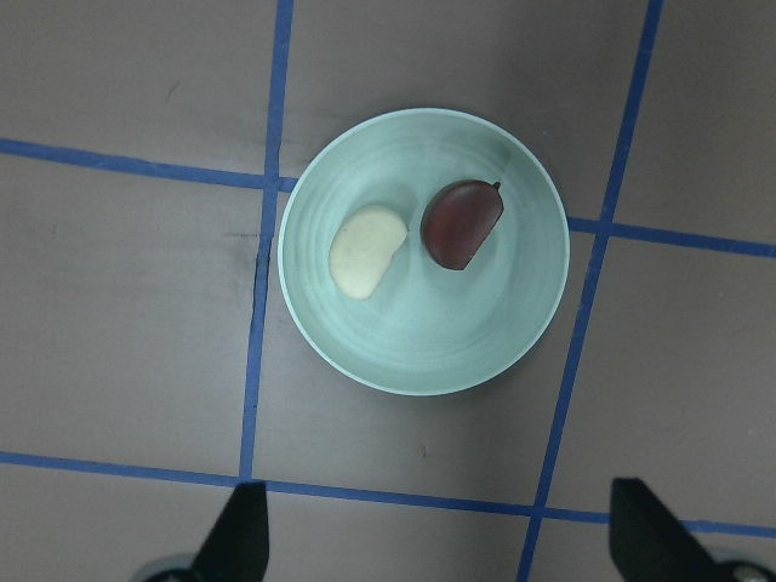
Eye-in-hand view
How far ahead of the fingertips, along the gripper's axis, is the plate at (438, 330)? The plate at (438, 330) is 26.1 cm ahead.
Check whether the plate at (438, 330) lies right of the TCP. Yes
